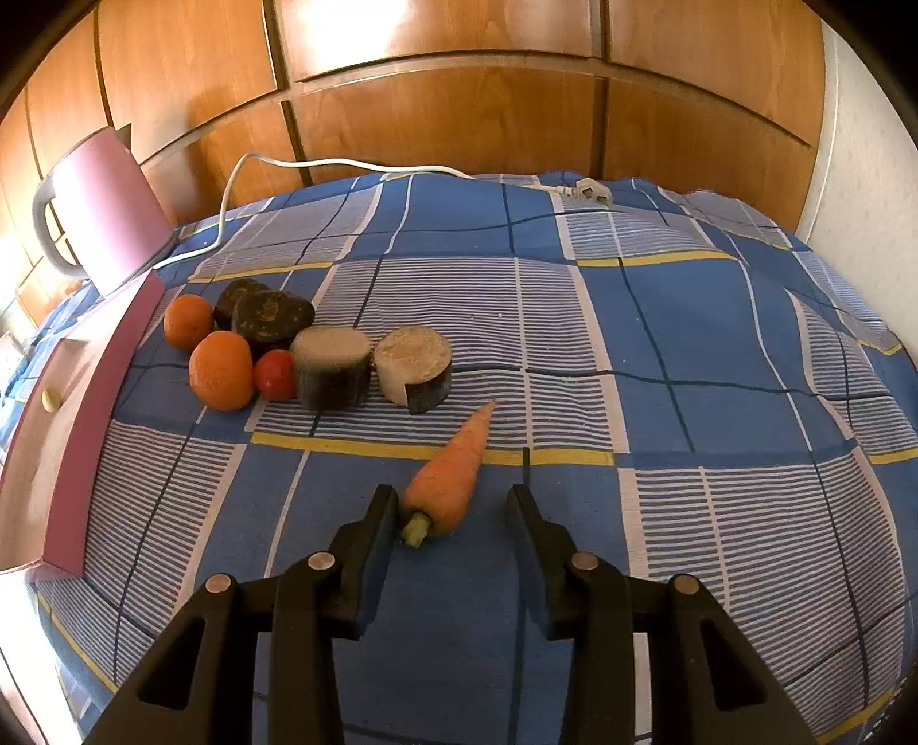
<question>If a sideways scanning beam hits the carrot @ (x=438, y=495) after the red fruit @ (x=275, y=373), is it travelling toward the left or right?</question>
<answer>Right.</answer>
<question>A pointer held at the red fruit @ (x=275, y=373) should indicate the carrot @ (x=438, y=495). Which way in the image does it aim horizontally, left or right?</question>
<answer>Right.</answer>
